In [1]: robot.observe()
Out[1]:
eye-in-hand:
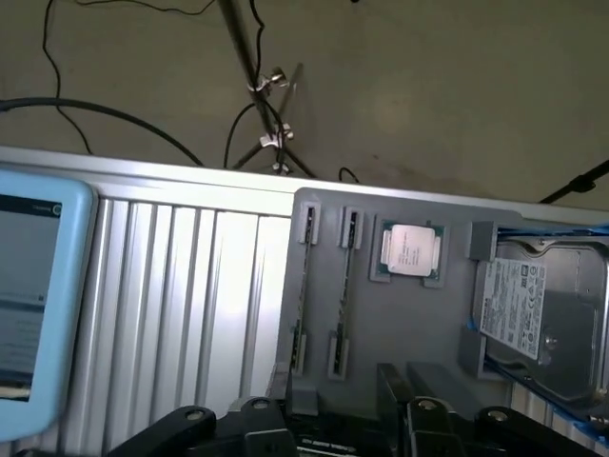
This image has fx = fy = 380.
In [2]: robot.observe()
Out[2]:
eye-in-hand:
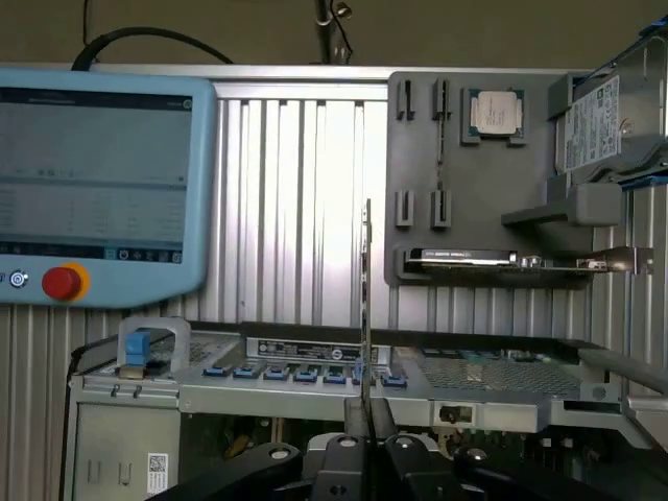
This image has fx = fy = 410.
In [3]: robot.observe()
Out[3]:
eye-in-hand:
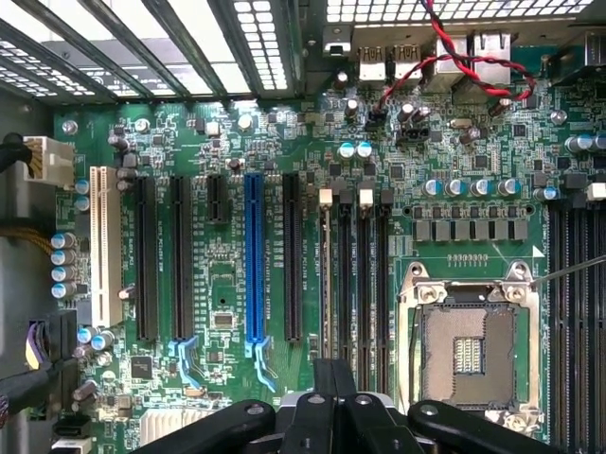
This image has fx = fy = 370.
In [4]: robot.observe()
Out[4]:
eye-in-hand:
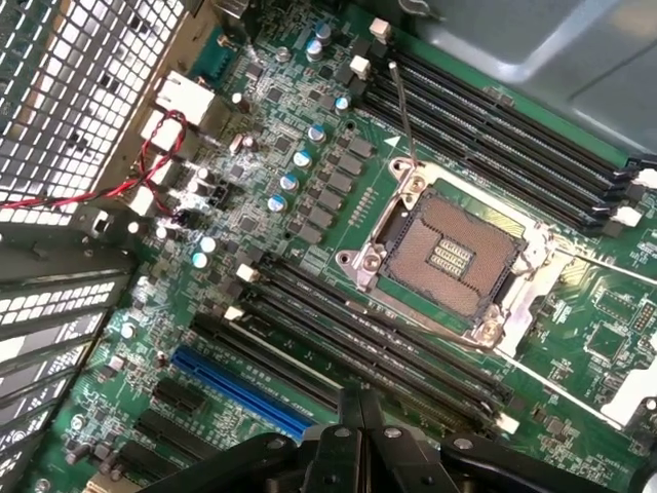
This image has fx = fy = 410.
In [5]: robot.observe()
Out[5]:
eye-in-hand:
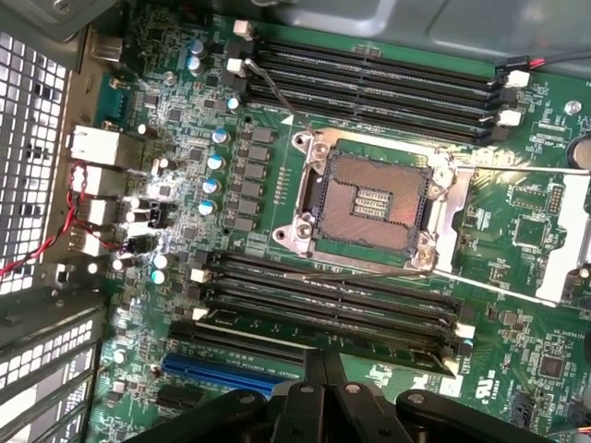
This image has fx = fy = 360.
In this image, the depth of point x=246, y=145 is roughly twenty-one centimetres.
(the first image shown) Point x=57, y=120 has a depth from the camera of one hundred twenty-two centimetres.
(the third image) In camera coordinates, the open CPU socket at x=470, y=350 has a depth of twenty centimetres.
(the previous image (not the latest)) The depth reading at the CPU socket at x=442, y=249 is twenty-one centimetres.
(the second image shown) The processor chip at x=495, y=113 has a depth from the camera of forty centimetres.
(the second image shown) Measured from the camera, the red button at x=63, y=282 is thirty-seven centimetres away.
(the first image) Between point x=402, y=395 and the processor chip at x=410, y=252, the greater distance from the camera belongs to the processor chip at x=410, y=252.
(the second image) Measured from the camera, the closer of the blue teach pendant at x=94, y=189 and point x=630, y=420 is point x=630, y=420.
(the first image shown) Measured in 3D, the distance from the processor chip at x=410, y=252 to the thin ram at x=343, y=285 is six centimetres.
